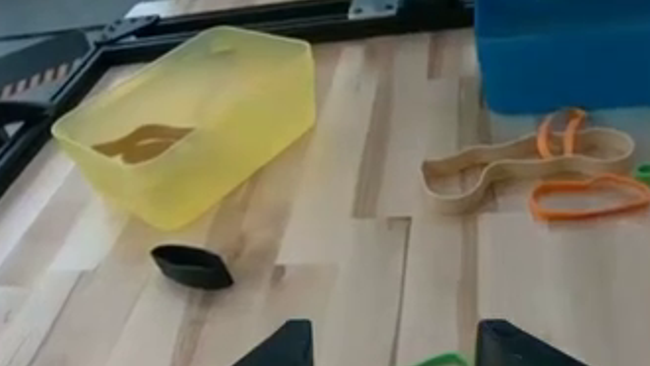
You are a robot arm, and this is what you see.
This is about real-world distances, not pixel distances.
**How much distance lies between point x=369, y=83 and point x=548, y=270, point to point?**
Straight line: 10.9 inches.

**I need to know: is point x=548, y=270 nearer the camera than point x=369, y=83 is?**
Yep.

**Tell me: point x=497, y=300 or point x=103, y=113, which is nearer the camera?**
It looks like point x=497, y=300 is nearer.

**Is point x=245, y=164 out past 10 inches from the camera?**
Yep.

